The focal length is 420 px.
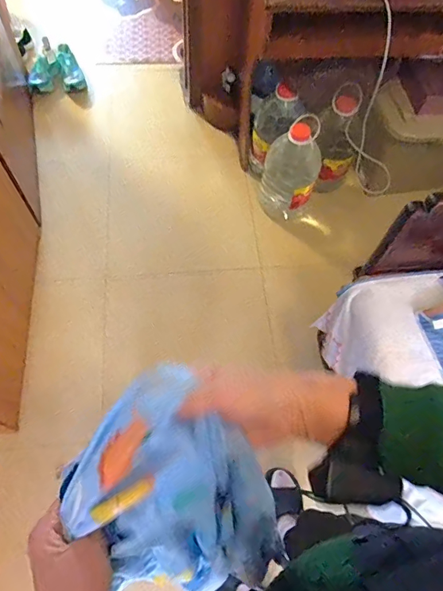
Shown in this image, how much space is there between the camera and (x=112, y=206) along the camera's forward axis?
6.199 feet

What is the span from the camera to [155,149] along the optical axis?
6.631 ft

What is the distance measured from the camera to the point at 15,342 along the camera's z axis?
1.38m

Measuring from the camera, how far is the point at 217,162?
2048 millimetres

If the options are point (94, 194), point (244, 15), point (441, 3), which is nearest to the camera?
point (441, 3)

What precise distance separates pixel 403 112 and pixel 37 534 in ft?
6.14

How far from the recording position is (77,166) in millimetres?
2079

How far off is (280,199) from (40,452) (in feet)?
4.46

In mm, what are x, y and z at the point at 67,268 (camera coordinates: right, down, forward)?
(-640, -111, 1745)

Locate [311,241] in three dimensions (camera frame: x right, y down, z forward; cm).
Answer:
(39.6, -23.9, 185.3)

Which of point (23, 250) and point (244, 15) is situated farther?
point (244, 15)

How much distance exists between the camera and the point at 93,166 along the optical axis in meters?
2.06

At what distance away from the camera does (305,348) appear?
64.46 inches

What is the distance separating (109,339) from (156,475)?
1407mm

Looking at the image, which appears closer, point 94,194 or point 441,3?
point 441,3

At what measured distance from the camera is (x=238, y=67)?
1.89m

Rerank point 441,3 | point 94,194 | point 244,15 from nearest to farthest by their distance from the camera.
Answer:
1. point 441,3
2. point 244,15
3. point 94,194

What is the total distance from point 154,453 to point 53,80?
2349mm

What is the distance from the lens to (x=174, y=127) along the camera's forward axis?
6.784 ft

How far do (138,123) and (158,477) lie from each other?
2.04 metres

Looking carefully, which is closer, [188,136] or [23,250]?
[23,250]

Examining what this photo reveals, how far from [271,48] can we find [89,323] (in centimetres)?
123.7

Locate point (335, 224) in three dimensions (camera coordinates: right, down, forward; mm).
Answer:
(537, -337, 1983)
